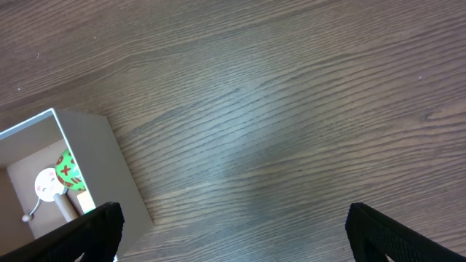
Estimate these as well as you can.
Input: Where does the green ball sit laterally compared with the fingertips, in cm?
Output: Left 20.8 cm.
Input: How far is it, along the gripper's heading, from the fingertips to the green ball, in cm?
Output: 17.4 cm.
